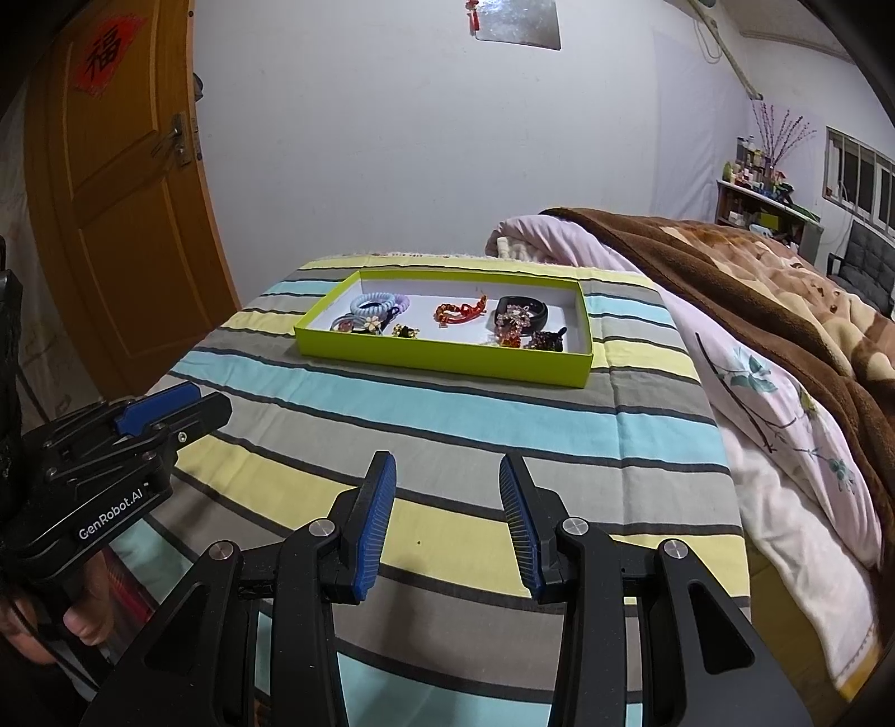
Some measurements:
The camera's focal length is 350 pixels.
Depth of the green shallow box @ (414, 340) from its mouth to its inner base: 0.03 m
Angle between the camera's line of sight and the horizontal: 37 deg
